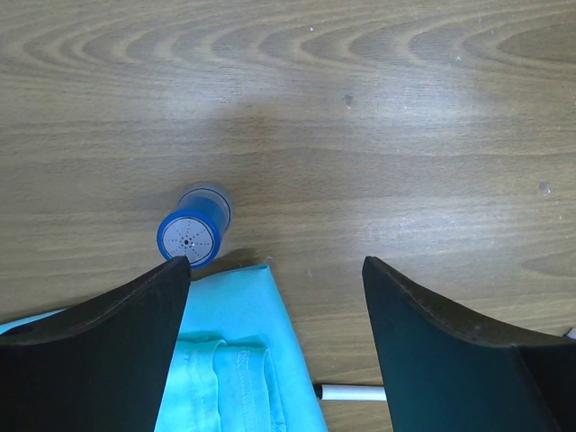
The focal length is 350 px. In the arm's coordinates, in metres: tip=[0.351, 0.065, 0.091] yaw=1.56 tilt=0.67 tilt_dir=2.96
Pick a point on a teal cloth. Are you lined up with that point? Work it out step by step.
Teal cloth: at (235, 306)
Where the gripper would land if lowered vertically: (264, 225)
Offset right in the picture ≈ -0.019 m
Offset up in the picture ≈ -0.044 m
Picture right, in the arm's axes = (cos(yaw), sin(yaw)) = (cos(1.56), sin(1.56)) = (0.011, 1.000)
Picture up, in the arm's axes = (-sin(yaw), cos(yaw)) = (-1.000, 0.011)
Move = offset right · picture right + offset up · picture up = -0.019 · (0.011, 1.000) + (-0.044) · (-1.000, 0.011) = (0.044, -0.019) m
New position = tip + move = (0.351, 0.065) + (0.044, -0.019) = (0.395, 0.046) m
Length of the move = √(0.044² + (-0.019)²) = 0.048 m
Lined up (within 0.02 m)? 0.048 ≥ 0.02, so no
